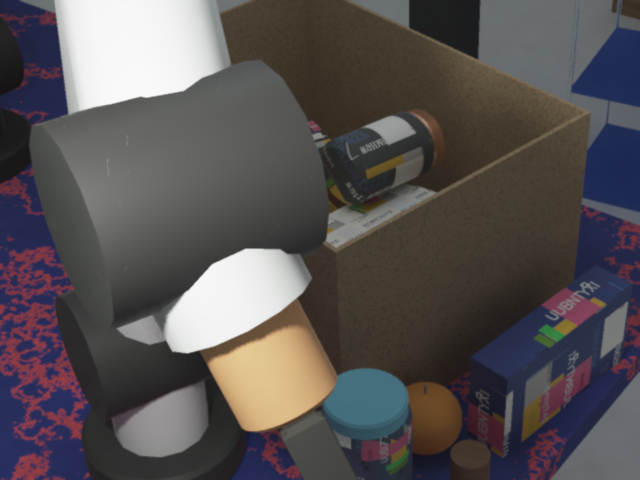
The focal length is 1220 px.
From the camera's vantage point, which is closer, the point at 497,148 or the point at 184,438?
the point at 184,438

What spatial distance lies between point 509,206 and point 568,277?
0.159 metres

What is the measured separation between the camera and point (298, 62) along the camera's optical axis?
1.381 m

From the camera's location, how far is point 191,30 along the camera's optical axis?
615 mm

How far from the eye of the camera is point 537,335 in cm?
103.9

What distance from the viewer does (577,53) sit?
3.228m

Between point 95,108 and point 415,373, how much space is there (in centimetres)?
55.9

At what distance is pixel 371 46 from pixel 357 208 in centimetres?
20.5

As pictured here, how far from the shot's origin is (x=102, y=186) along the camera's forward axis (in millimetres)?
551

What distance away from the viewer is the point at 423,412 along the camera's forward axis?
3.365 feet

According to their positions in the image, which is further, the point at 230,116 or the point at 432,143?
the point at 432,143

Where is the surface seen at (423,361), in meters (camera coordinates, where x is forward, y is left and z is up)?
(1.083, -0.092, -0.108)

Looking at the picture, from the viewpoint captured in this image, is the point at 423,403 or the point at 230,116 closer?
the point at 230,116

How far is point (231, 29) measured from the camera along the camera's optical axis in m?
1.295

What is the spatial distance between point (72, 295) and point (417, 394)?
11.86 inches

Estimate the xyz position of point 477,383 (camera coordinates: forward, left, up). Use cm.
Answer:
(103.1, -13.3, -12.1)

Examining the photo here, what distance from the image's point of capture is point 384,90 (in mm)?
1301
